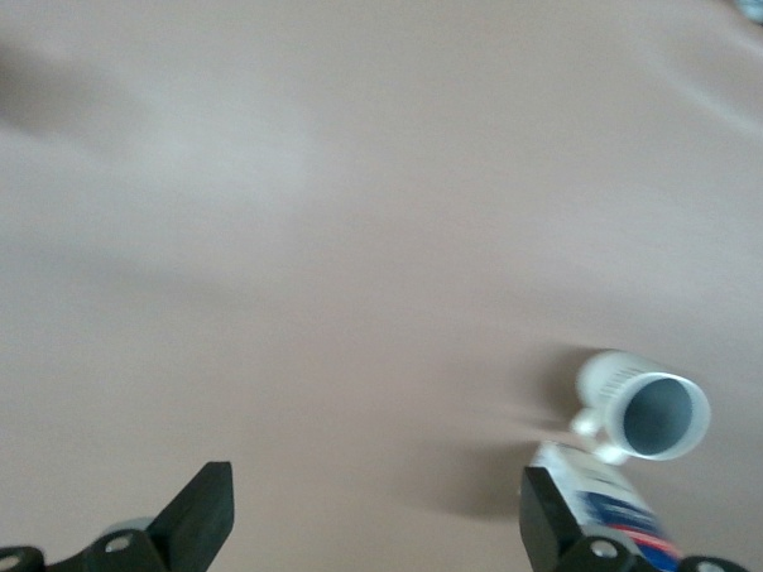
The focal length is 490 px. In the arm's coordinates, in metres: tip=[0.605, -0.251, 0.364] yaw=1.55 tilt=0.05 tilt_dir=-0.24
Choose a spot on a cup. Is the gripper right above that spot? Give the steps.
Cup: at (652, 428)
Going straight down, the gripper lands at: (402, 322)
Error right in the picture ≈ 0.248 m
Error up in the picture ≈ -0.104 m
Picture right, in the arm's axes = (cos(yaw), sin(yaw)) = (cos(1.55), sin(1.55)) = (0.021, 1.000)
Picture up, in the arm's axes = (-sin(yaw), cos(yaw)) = (-1.000, 0.021)
Move = error right * picture right + error up * picture up = 0.248 * (0.021, 1.000) + (-0.104) * (-1.000, 0.021) = (0.109, 0.246) m
New position = tip + move = (0.605, -0.251) + (0.109, 0.246) = (0.714, -0.005) m
Distance to move = sqrt(0.109^2 + 0.246^2) = 0.269 m
Lined up (within 0.02 m)? 0.269 >= 0.02, so no
